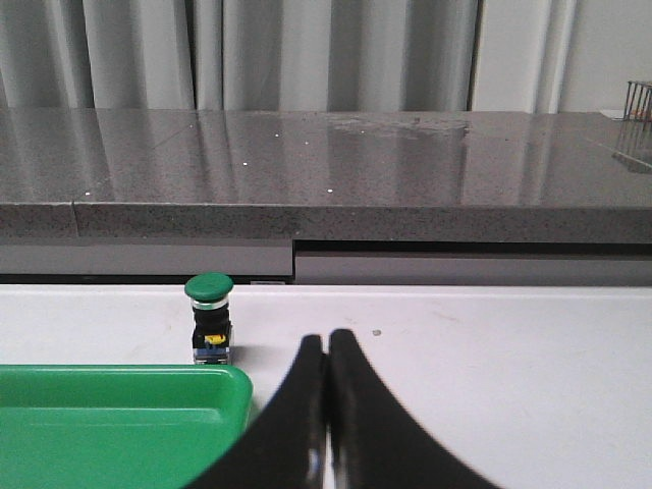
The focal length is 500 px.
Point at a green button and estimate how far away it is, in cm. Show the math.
Position in the image: (207, 287)
Edge pixels: (184, 290), (232, 284)
Size in the image = √((232 − 184)² + (290 − 284)²) = 48 px
Actual size ≈ 3.7 cm
Distance = focal length × actual size / size in the image = 500 × 3.7 / 48 = 38.5 cm
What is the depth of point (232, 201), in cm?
53.3
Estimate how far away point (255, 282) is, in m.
0.571
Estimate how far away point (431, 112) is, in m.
1.068
